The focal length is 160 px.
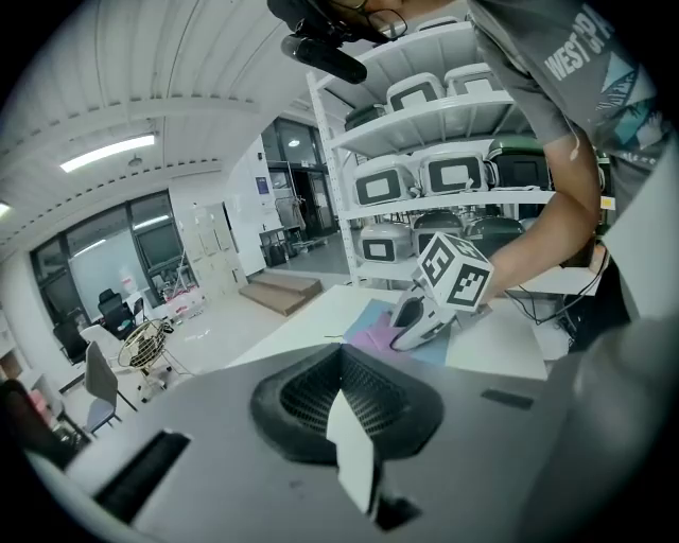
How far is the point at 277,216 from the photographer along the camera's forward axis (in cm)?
402.9

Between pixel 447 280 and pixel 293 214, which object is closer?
pixel 447 280

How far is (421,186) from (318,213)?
17.655ft

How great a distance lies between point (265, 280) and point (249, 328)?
46.06 inches

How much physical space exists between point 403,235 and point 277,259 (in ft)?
9.85

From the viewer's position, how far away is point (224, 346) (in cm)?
157.2

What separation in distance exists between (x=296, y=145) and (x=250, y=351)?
21.046ft

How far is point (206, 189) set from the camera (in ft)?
8.46

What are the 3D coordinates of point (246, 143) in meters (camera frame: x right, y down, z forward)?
(-1.657, -2.241, 2.188)

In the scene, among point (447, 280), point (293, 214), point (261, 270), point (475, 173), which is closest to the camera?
point (447, 280)

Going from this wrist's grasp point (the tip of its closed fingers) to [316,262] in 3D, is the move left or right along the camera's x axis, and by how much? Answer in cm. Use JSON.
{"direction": "left", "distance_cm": 43.5}

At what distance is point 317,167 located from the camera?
5518 millimetres

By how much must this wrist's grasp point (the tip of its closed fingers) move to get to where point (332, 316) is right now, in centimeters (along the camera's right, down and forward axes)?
(-2.7, 8.0, 32.5)

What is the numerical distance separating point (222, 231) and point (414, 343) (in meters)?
3.57

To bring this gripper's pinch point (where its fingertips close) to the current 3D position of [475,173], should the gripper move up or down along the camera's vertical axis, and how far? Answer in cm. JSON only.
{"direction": "up", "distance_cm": 47.3}

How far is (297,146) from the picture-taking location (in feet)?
15.62

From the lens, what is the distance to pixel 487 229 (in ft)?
1.98

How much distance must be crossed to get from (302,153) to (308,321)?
6.37 m

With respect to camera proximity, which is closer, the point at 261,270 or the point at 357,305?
the point at 357,305

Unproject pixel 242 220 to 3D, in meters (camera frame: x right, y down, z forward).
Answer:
(-2.203, -1.109, 3.233)

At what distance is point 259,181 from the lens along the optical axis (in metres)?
3.55

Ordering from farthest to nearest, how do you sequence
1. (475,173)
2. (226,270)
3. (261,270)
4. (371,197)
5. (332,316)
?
(261,270) > (226,270) > (371,197) > (475,173) > (332,316)

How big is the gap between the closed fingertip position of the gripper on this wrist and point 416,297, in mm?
182

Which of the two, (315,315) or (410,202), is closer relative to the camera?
(315,315)

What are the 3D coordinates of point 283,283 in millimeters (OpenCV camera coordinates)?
(-902, 242, 2506)

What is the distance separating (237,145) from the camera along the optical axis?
7.320 ft

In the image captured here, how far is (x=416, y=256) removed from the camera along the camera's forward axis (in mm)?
1005
